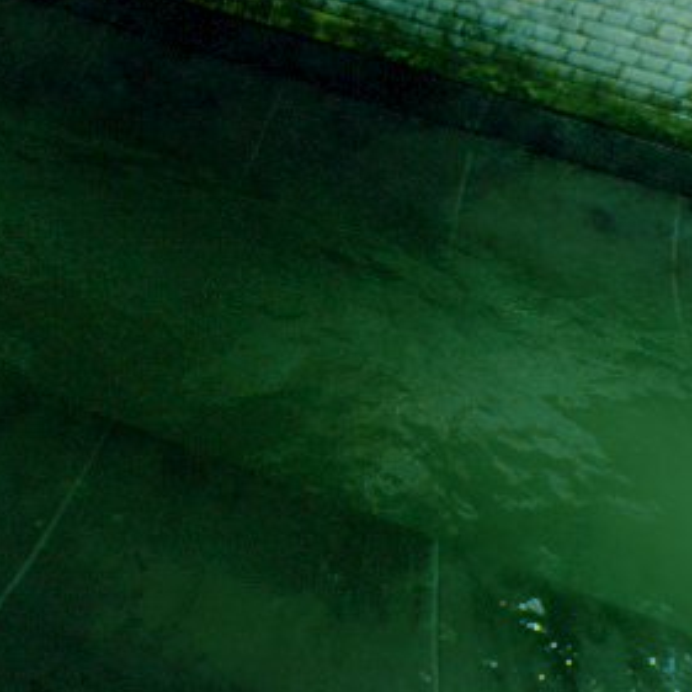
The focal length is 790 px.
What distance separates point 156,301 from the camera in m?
3.70

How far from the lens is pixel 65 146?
4.26m

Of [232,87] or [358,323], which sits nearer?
[358,323]

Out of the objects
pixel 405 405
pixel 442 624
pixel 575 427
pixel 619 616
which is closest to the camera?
pixel 442 624

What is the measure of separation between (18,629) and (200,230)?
2.65 m

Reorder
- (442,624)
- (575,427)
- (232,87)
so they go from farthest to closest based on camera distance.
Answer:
(232,87), (575,427), (442,624)

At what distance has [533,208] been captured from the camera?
16.4ft

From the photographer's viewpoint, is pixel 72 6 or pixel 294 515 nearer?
pixel 294 515

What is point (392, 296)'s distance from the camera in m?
4.36

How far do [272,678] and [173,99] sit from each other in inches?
143

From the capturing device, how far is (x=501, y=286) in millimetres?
4500

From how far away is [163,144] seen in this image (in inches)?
179

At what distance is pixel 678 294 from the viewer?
16.1 ft

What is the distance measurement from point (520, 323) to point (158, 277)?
6.29 feet

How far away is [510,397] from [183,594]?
2.09 metres

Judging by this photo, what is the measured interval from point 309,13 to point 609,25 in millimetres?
1752

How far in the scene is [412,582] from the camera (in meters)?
2.84

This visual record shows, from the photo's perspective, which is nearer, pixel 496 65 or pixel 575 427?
pixel 575 427

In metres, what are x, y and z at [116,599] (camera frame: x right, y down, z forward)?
(-0.68, 0.74, 2.30)

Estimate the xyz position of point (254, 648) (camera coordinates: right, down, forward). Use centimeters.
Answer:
(-28, 87, 237)

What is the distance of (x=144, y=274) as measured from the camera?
382 cm

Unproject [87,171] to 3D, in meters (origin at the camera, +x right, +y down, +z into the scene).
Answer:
(-1.45, -0.99, 4.16)

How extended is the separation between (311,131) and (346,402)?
2.07 m
